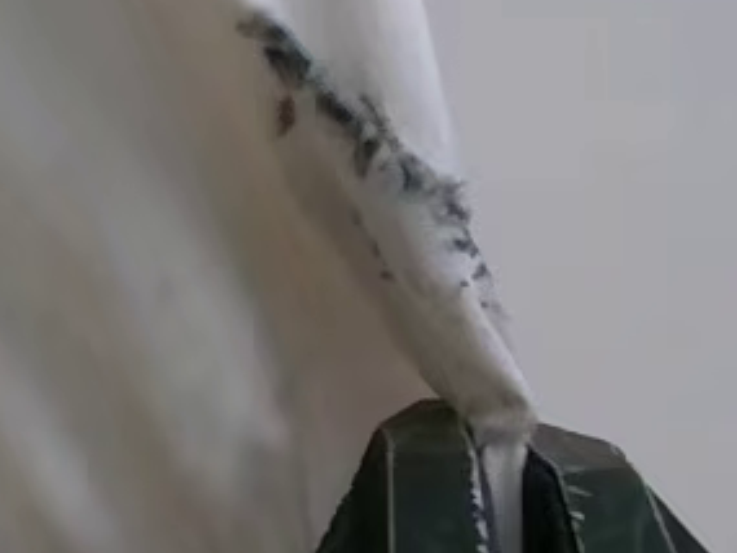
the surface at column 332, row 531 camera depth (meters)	0.073
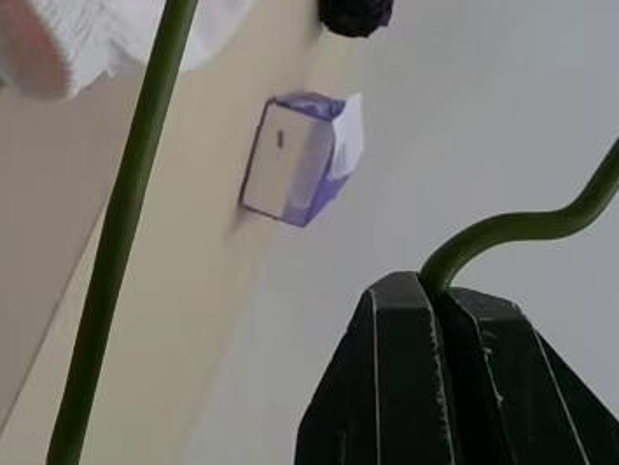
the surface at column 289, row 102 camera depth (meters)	0.500
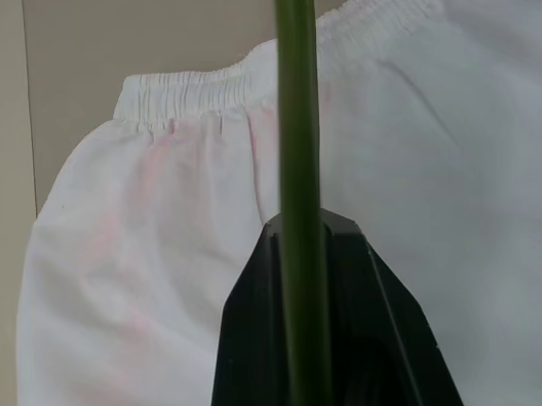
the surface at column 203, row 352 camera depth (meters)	0.181
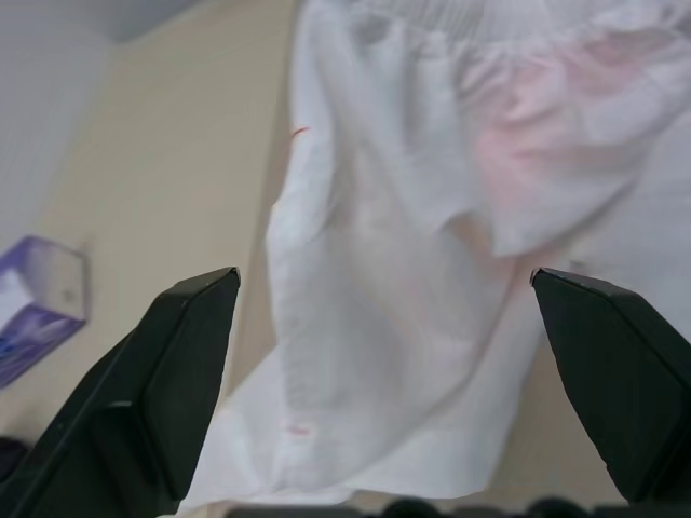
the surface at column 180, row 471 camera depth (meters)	0.070
